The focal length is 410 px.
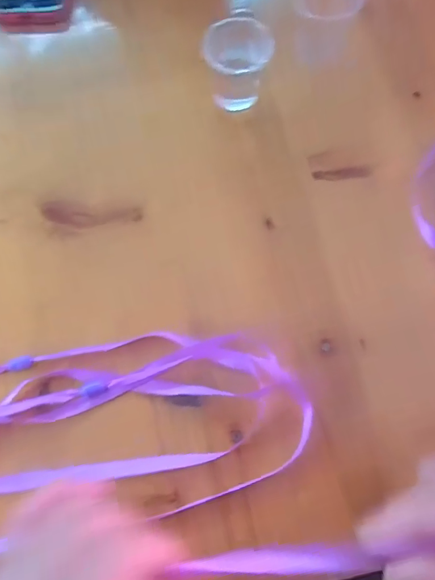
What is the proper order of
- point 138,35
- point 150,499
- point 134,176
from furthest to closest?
point 138,35 → point 134,176 → point 150,499

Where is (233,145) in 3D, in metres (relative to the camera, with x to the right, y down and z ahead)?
(0.013, -0.118, 0.335)

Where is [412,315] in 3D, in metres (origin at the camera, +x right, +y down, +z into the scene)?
(0.131, 0.017, 0.275)

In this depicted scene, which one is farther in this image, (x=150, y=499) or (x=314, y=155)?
(x=314, y=155)

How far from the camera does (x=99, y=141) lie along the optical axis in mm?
337

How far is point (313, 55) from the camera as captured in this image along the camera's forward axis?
34.9cm

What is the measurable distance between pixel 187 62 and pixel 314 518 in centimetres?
36.2

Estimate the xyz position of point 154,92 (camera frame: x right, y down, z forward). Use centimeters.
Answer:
(-5.3, -16.9, 35.0)

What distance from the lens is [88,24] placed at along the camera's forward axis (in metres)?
0.369

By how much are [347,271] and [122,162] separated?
0.195m

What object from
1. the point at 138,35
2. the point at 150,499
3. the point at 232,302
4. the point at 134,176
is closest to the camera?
the point at 150,499

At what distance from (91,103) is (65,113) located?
23 mm

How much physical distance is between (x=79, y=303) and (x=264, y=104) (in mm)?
222

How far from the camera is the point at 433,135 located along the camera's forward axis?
1.062ft

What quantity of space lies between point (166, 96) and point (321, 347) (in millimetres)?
243

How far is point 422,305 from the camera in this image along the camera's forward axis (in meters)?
0.277

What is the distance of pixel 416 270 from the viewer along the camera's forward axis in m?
0.287

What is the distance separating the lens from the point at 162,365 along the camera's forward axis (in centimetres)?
27.0

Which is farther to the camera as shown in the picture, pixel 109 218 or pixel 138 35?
pixel 138 35

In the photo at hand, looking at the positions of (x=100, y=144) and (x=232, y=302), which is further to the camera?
(x=100, y=144)

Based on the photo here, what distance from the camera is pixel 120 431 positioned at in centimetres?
26.4

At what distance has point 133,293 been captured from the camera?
295 millimetres

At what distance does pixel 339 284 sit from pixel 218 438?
5.31 inches
